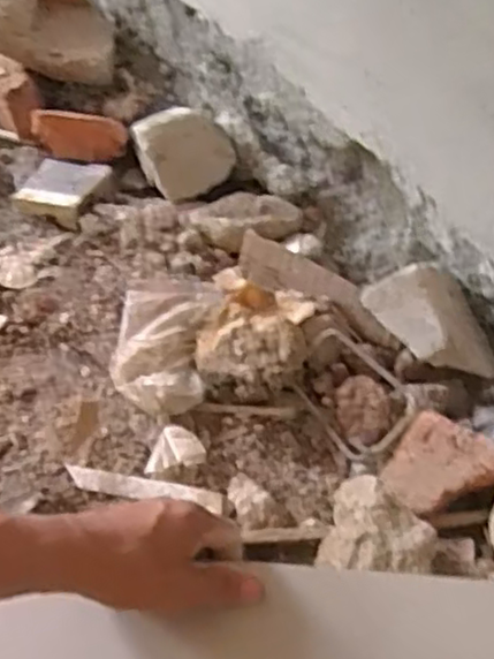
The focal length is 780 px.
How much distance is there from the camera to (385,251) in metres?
0.695

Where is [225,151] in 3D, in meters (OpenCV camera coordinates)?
(-0.016, -0.156, 0.729)

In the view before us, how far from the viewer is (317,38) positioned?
0.642 m

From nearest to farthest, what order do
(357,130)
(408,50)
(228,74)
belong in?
(408,50) < (357,130) < (228,74)

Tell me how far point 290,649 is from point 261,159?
44.4 centimetres

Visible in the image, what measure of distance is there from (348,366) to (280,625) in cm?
22.4

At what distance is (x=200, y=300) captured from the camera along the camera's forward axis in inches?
26.43

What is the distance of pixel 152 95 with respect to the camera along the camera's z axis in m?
0.860

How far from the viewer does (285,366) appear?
0.599m

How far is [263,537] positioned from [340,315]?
0.211m

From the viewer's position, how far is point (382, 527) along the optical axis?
1.614ft

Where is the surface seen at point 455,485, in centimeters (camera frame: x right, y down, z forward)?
(15.0, 11.2, 53.7)

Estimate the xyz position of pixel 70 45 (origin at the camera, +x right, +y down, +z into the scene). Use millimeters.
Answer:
(-171, -281, 856)

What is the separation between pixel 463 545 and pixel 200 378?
23.7cm

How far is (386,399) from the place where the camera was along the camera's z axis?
0.600 m

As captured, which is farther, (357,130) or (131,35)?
(131,35)

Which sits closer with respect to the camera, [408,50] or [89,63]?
[408,50]

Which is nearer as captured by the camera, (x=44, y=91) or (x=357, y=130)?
(x=357, y=130)

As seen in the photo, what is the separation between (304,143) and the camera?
2.422ft

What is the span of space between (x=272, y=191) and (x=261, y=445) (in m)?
0.249

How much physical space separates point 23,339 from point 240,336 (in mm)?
178

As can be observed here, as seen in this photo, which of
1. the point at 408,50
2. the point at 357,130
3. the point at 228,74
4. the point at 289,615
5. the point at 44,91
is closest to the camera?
the point at 289,615

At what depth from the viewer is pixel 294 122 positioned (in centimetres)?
71.6
